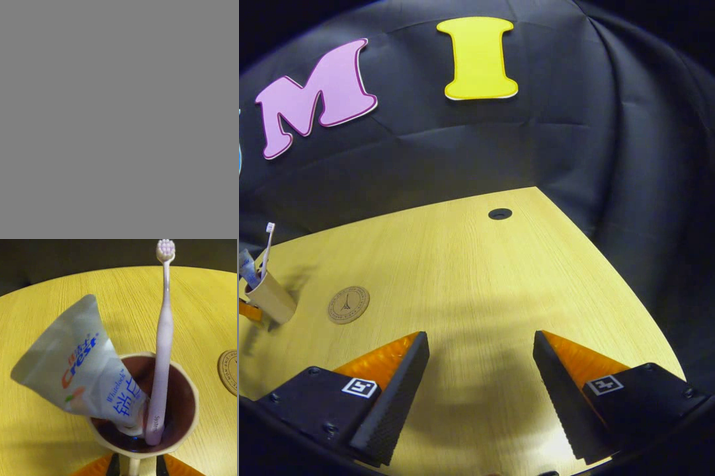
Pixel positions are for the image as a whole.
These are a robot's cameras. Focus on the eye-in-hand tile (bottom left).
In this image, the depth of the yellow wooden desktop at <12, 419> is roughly 19 centimetres.
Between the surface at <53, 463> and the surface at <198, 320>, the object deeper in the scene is the surface at <198, 320>.
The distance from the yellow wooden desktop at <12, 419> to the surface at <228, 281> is 60 centimetres.
